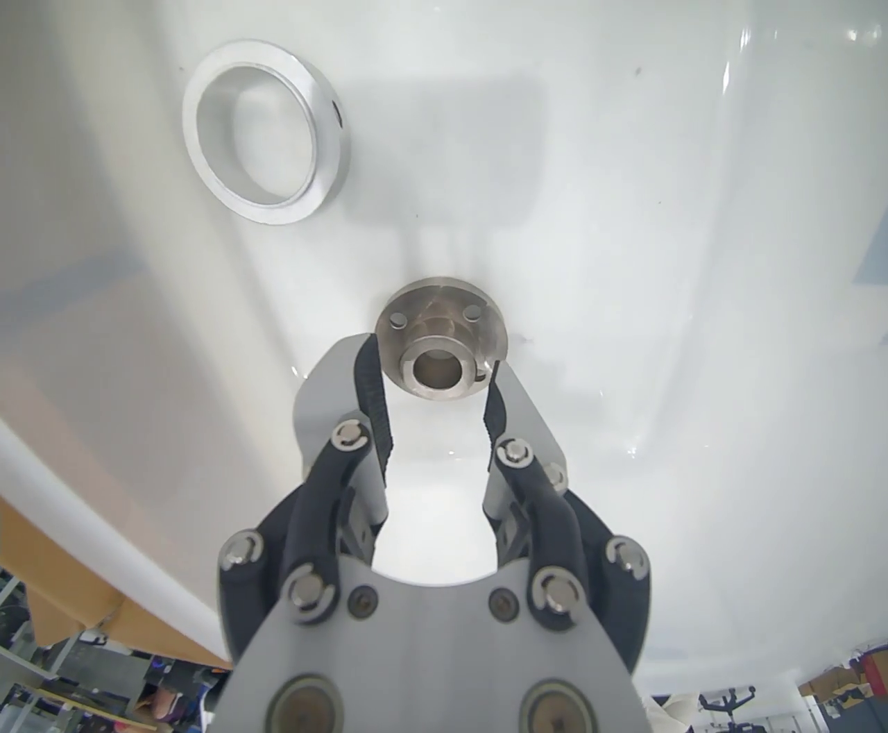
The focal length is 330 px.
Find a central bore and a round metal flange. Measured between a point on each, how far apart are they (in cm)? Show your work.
Central bore: at (439, 370), depth: about 12.4 cm
Round metal flange: at (442, 336), depth: about 12.7 cm
Offset in the image plane: about 1.3 cm
Depth offset = 12.7 - 12.4 = 0.3 cm
Distance = sqrt(offset in the image plane^2 + depth offset^2) = sqrt(1.3^2 + 0.3^2) = 1.3 cm
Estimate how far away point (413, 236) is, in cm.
12.4
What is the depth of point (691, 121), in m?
0.096
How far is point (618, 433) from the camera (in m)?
0.169
